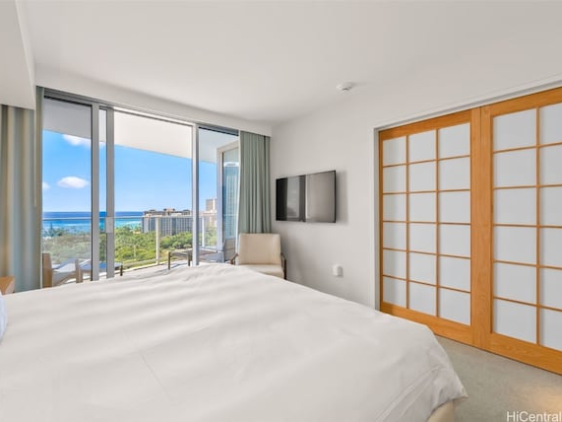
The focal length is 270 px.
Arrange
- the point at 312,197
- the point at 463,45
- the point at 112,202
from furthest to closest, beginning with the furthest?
the point at 312,197 → the point at 112,202 → the point at 463,45

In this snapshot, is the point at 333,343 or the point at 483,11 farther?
the point at 483,11

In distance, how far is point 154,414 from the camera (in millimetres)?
715

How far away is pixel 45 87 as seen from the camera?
2559 millimetres

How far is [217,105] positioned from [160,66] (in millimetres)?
1026

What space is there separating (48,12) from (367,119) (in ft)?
9.72

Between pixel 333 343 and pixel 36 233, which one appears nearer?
pixel 333 343

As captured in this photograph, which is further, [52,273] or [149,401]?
[52,273]

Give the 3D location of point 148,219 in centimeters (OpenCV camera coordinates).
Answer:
(-239, 15, 480)

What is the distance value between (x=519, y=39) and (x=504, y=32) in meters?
0.13

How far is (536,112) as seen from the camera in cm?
221

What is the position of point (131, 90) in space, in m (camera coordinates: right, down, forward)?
(-1.68, -1.35, 3.00)

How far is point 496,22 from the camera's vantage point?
6.83 feet

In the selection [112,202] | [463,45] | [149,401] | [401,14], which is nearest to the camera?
[149,401]

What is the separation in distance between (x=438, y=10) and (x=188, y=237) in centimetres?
389

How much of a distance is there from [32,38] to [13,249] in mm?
1823

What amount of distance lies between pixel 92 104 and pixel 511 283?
445 centimetres

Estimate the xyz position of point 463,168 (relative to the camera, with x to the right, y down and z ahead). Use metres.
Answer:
(1.70, -0.40, 2.62)

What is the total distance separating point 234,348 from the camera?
3.47 feet

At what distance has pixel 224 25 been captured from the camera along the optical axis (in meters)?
2.01

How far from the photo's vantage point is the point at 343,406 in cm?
80

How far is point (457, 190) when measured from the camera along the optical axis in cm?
266

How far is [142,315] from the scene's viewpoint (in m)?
1.38
